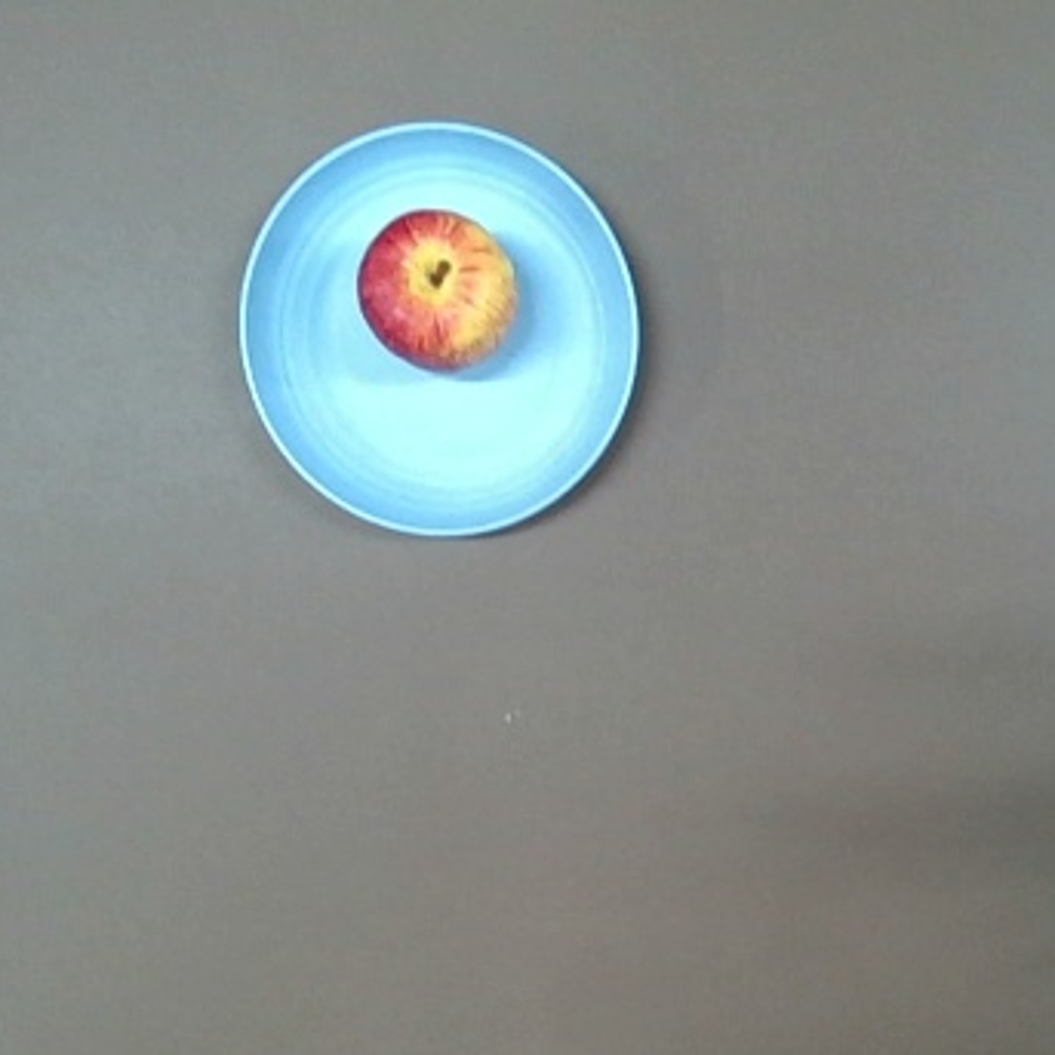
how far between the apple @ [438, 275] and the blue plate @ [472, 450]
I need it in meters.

0.098 m

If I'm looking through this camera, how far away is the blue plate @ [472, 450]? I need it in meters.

0.620 m

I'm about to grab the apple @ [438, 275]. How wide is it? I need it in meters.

0.072 m

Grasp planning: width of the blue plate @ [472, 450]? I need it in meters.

0.199 m

